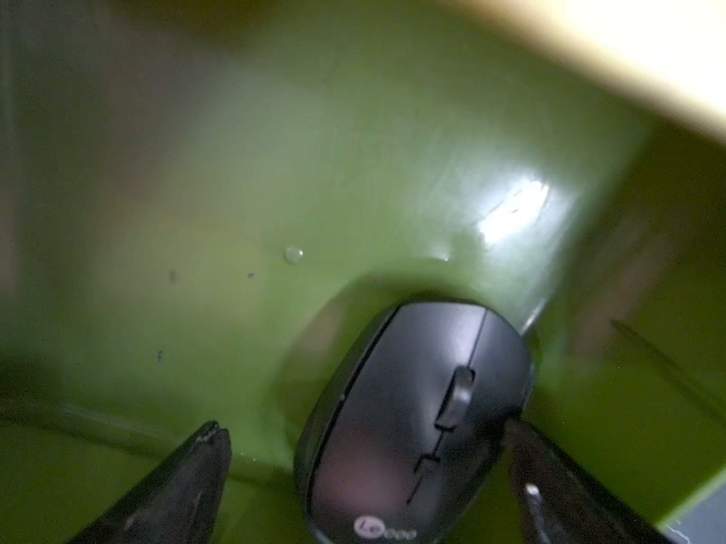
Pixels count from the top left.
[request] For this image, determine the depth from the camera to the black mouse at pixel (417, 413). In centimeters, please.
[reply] about 9.2 cm
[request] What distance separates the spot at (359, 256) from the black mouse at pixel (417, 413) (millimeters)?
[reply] about 48 mm
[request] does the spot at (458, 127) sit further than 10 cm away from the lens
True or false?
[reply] false
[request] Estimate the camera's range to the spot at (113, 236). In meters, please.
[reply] about 0.088 m
